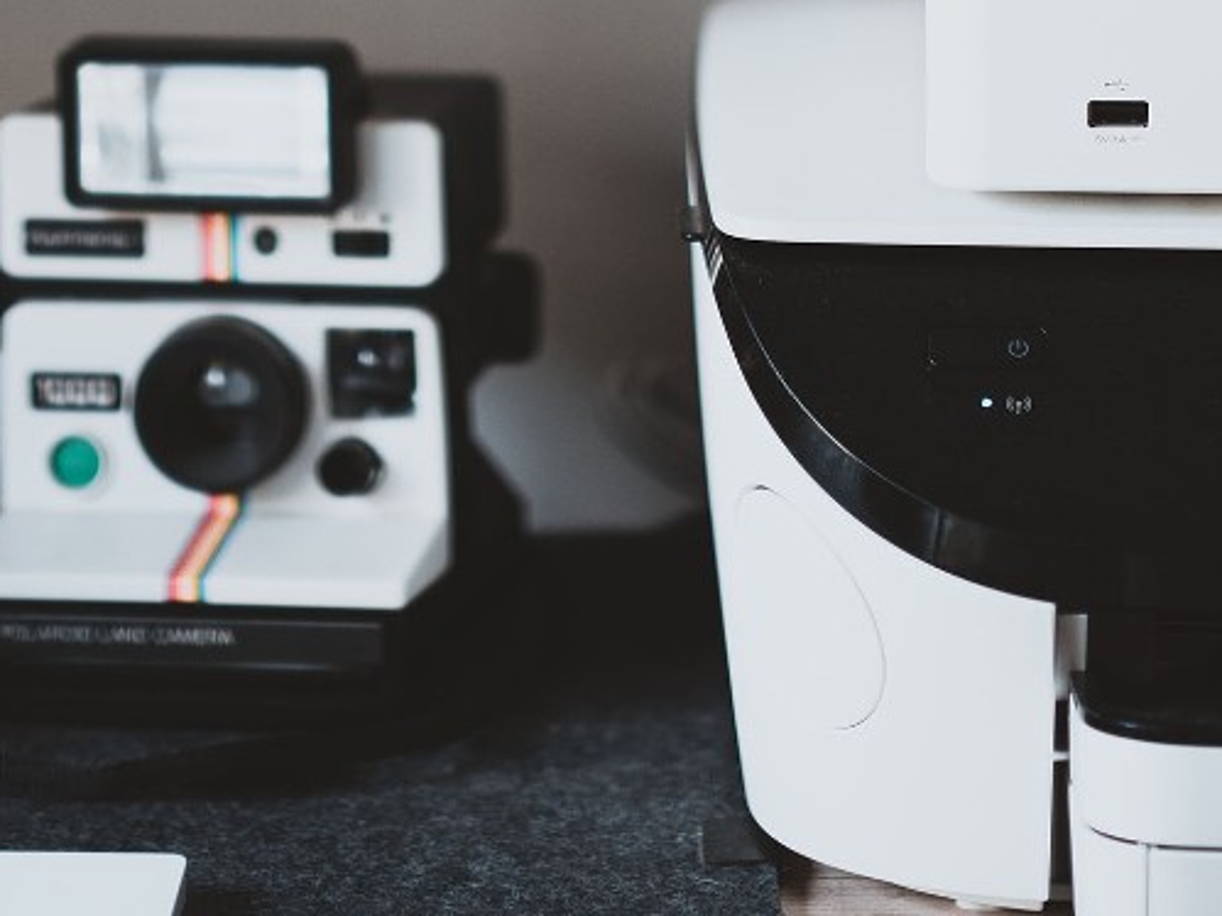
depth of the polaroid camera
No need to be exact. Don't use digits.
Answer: ninety-one centimetres
